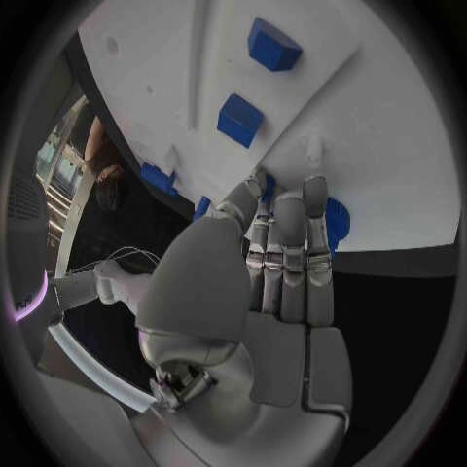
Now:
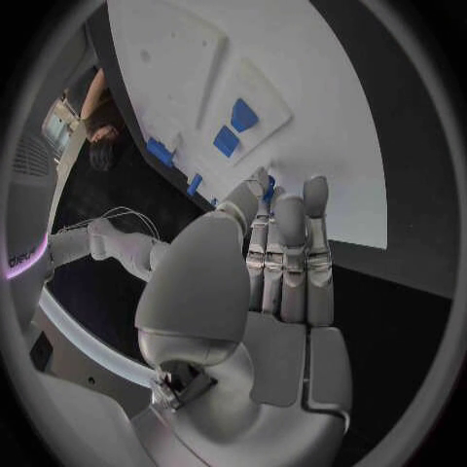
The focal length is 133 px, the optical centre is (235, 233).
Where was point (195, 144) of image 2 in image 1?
[194, 155]
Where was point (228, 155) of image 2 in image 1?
[246, 143]
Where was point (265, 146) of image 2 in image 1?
[305, 118]
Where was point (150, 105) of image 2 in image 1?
[134, 118]
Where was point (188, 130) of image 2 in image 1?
[182, 137]
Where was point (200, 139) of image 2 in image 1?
[200, 144]
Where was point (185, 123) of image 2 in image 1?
[176, 124]
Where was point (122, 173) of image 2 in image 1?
[131, 212]
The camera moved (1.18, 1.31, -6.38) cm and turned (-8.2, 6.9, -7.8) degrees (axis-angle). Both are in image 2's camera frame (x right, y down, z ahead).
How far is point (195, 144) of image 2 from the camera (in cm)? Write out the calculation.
Same point in image 1: (194, 155)
Lens distortion: too large to triangulate
Depth ~ 19.0 cm
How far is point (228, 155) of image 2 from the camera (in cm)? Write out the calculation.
Same point in image 1: (246, 143)
Lens distortion: too large to triangulate
Depth ~ 12.6 cm
